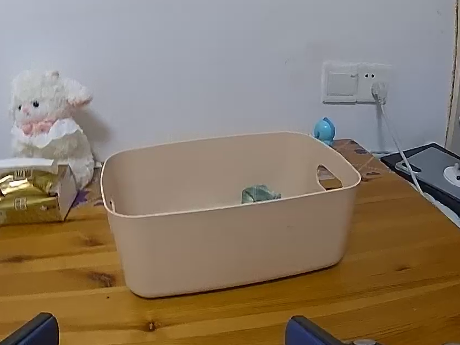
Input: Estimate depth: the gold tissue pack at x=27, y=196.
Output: Approximately 24.2 inches.
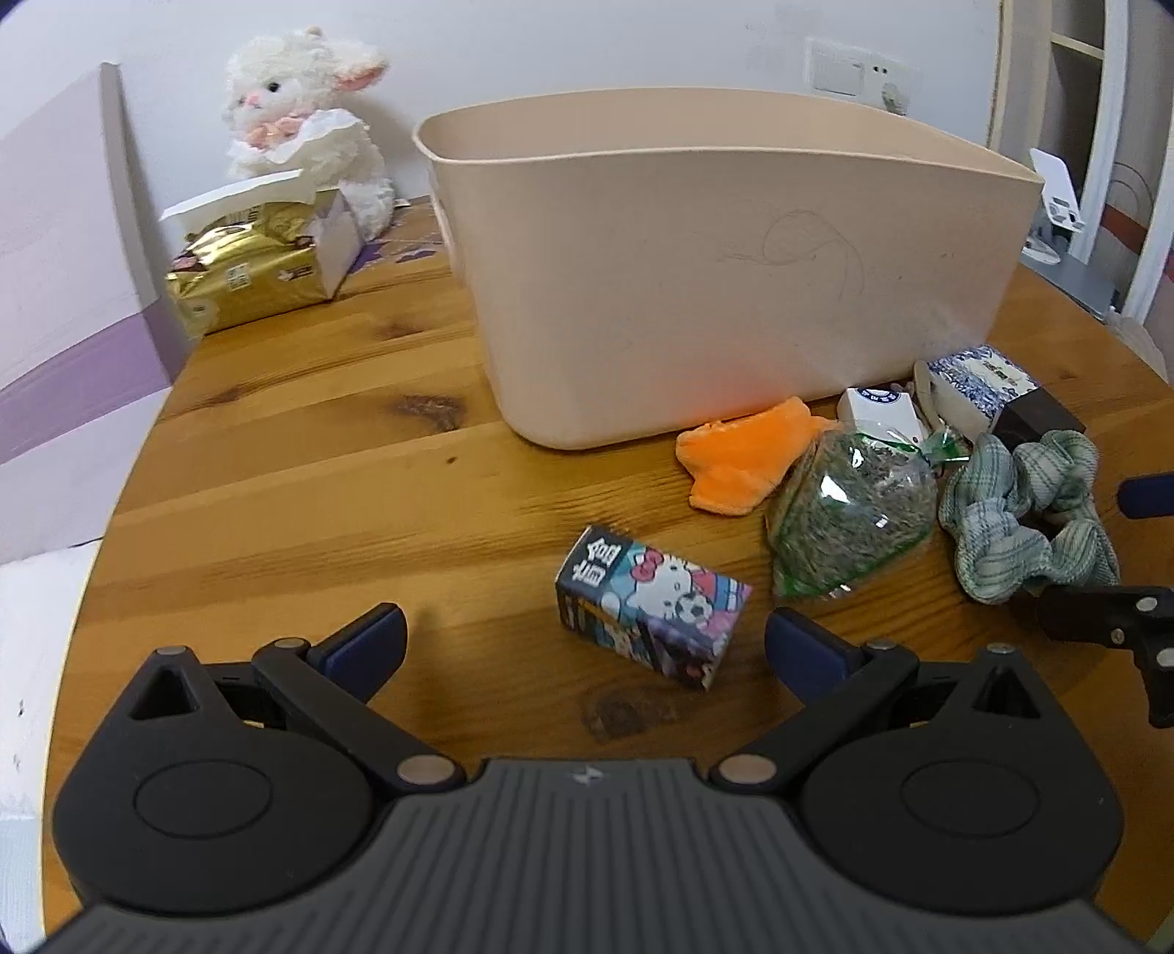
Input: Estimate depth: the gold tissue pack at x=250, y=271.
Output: Approximately 12.1 inches.
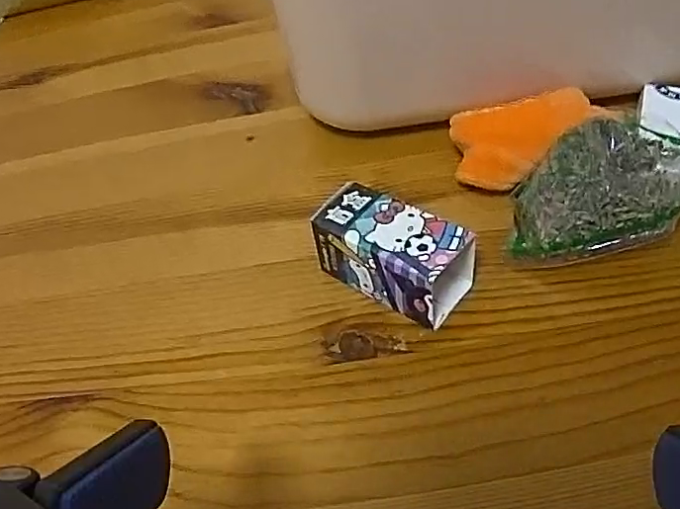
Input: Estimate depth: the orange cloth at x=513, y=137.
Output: Approximately 10.2 inches.
